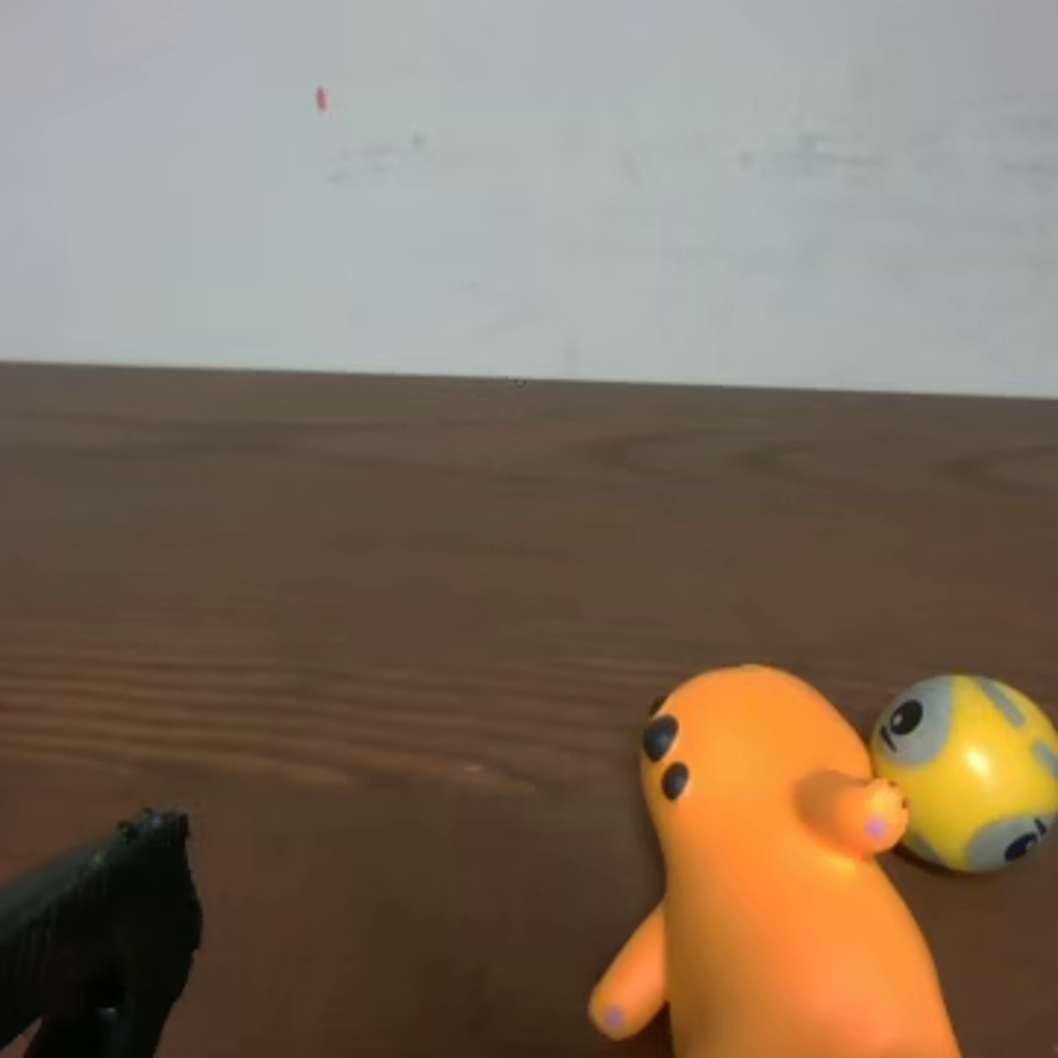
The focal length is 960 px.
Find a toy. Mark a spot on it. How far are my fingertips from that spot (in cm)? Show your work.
Where the fingertips would meet: at (625, 869), depth ≈ 9.5 cm
Toy: at (965, 739), depth ≈ 28.1 cm
Ahead = object depth - fingertip depth = 28.1 - 9.5 = 18.6 cm
Right of the fingertips ≈ 9.8 cm
Down from the fingertips ≈ 2.7 cm
Total distance = √(ahead² + right² + down²) = √(18.6² + 9.8² + 2.7²) = 21.2 cm
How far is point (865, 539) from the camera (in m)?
0.460
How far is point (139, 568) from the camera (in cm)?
42.2
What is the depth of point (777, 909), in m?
0.215
